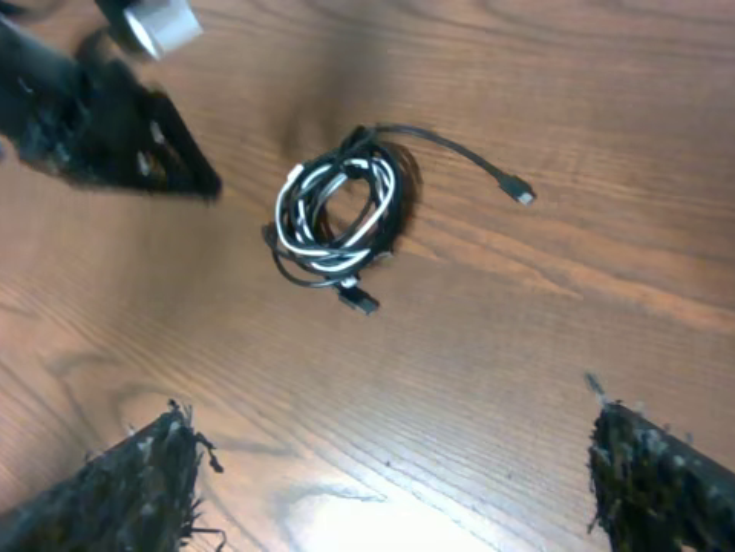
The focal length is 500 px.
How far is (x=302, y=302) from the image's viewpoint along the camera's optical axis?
431 millimetres

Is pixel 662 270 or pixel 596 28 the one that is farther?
pixel 596 28

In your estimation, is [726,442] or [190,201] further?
[190,201]

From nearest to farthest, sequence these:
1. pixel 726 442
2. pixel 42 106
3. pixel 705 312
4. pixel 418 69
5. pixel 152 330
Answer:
pixel 42 106
pixel 726 442
pixel 705 312
pixel 418 69
pixel 152 330

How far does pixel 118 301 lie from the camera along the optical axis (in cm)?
52.3

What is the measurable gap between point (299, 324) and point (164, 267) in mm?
177

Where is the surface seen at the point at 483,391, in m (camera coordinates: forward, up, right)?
(0.350, -0.082, 0.082)

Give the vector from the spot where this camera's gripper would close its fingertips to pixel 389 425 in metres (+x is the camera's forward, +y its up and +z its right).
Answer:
(0.276, -0.077, 0.014)

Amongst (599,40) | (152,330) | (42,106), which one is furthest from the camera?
(152,330)

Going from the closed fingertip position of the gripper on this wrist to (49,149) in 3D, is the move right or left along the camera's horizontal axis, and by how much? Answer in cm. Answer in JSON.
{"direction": "left", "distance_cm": 17.5}

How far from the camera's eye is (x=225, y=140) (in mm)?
524

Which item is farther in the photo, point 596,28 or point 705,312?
point 596,28

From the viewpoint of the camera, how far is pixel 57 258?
0.582m

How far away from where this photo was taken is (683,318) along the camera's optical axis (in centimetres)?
31.1

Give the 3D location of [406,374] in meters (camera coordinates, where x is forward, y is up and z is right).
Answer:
(0.376, -0.075, 0.030)

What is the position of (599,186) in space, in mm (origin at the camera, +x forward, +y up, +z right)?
(355, 65, 169)

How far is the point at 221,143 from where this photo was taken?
1.725 ft

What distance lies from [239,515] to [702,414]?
342 millimetres

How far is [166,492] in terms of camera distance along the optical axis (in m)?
0.096

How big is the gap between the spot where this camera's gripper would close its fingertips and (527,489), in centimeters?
27.0

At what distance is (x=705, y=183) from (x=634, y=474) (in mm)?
325

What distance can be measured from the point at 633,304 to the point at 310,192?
0.267 meters

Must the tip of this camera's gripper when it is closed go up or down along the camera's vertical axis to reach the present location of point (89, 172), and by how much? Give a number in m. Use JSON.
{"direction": "up", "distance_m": 0.090}

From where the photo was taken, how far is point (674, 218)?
0.329 meters

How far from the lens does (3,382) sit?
22.14 inches

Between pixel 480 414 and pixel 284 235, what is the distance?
0.714 feet

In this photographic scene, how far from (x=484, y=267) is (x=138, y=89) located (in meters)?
0.257
